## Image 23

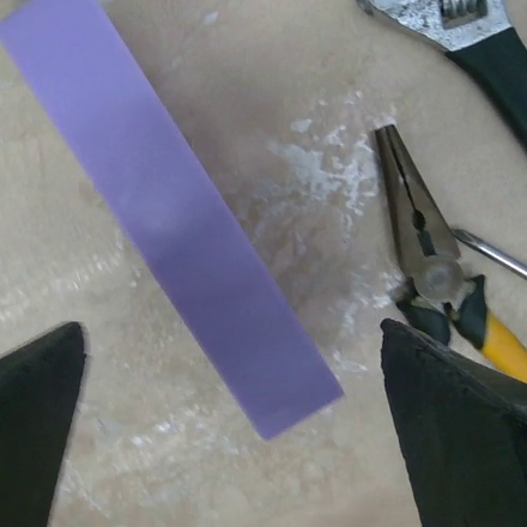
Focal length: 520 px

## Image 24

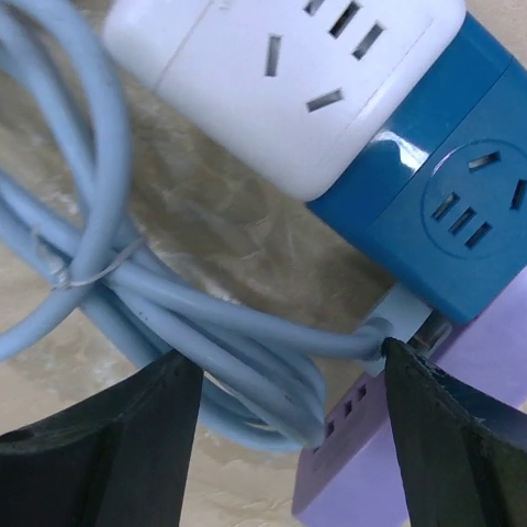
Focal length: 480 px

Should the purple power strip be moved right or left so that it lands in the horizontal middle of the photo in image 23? Right
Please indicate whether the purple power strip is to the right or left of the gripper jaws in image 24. Right
